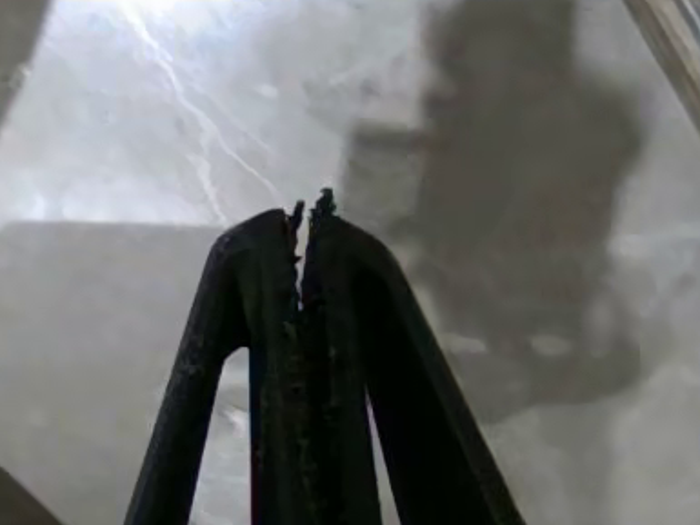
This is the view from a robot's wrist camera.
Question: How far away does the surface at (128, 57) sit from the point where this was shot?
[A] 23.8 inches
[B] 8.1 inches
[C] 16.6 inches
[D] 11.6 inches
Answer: A

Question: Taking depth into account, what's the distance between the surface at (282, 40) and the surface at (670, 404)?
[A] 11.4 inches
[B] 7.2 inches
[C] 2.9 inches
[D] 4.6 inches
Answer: A

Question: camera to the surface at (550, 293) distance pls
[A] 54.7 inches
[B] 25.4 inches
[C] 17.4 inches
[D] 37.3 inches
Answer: B

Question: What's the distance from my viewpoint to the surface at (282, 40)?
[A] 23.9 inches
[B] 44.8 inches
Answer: A

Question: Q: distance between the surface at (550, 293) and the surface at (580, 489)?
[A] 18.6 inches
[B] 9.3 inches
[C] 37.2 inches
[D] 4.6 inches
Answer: D

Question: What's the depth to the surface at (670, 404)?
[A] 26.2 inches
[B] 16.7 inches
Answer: A

